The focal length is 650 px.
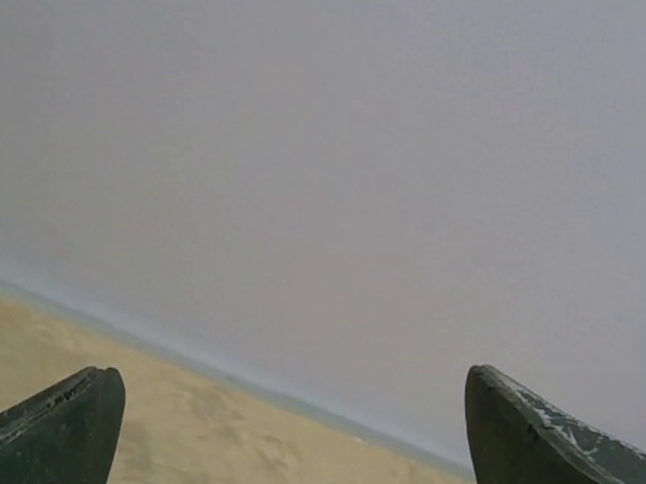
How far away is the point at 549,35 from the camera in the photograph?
46.9cm

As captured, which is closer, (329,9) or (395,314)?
(329,9)

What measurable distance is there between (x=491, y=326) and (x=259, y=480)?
0.28 meters

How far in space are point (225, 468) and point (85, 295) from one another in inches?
7.92

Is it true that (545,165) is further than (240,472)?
No

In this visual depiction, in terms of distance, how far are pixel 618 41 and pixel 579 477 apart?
47.0 cm

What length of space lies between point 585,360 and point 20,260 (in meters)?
0.60

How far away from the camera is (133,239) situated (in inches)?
21.65

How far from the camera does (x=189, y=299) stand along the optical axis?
60.3cm

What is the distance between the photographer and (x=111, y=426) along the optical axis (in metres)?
0.14

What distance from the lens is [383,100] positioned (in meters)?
0.49

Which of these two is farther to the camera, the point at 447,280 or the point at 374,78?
the point at 447,280

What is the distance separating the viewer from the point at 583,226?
59.4 centimetres

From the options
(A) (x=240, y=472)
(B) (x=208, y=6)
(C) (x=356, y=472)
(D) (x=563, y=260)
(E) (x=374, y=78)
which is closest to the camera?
(B) (x=208, y=6)

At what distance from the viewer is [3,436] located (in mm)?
96

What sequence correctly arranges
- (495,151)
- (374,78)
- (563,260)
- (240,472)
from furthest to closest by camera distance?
(563,260) > (240,472) > (495,151) > (374,78)

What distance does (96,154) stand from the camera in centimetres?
49.3

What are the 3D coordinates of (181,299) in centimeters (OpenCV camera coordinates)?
(-13.2, 5.4, 60.2)

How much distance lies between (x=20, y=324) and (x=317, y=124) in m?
0.30

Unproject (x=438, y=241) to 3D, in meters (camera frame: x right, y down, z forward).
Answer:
(0.105, 0.000, 0.588)

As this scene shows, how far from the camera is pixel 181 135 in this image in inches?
19.32

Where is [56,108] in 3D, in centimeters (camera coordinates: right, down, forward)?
(-19.2, -9.6, 46.6)

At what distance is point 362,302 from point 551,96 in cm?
25.4
